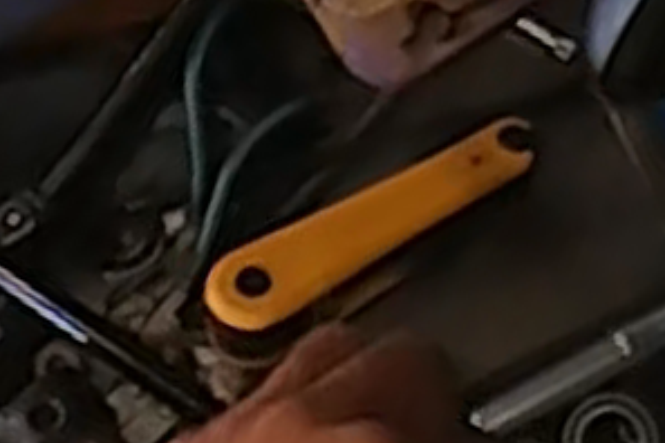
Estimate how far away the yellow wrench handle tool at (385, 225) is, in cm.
56.1
